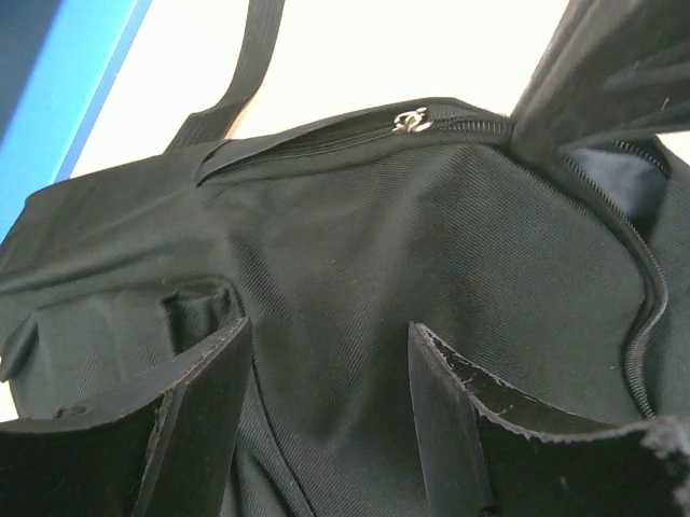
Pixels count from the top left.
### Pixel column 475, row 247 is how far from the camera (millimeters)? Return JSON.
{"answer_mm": 161}

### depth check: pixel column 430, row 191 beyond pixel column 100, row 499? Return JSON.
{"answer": true}

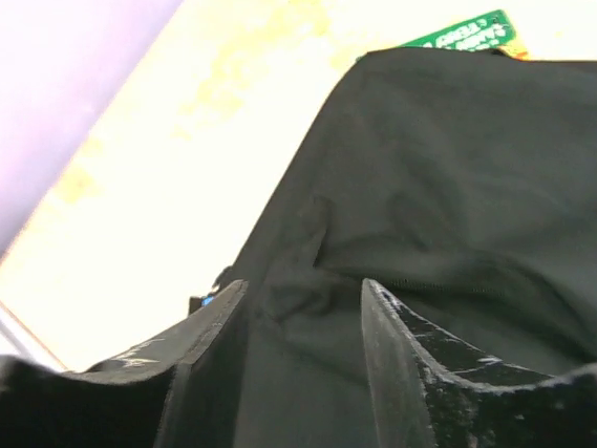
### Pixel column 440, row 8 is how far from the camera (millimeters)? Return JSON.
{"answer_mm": 394}

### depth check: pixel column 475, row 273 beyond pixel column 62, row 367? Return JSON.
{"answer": false}

